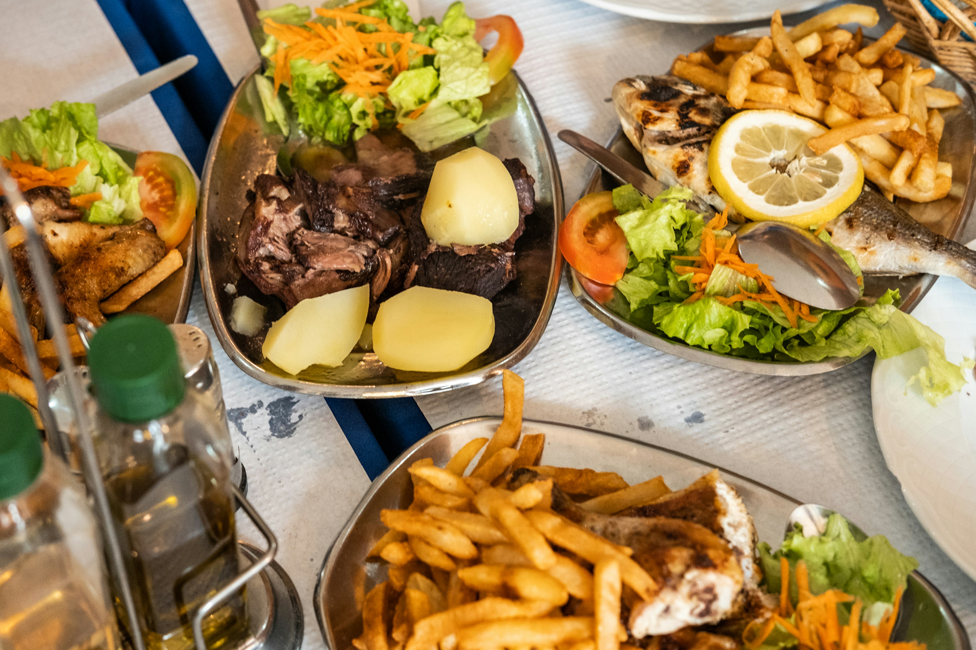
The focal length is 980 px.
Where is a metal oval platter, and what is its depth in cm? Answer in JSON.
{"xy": [364, 371], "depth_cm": 50.4}
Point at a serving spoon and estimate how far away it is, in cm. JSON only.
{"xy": [757, 241], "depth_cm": 53.1}
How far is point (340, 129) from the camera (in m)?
0.61
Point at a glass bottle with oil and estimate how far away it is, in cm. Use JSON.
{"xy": [164, 485], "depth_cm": 34.1}
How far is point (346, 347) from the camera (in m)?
0.51
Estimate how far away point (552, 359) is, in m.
0.54
